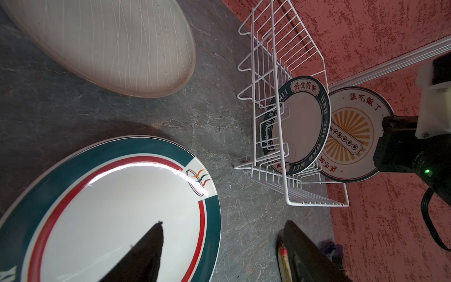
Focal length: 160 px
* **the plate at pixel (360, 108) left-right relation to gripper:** right
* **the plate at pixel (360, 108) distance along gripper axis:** 26.1 centimetres
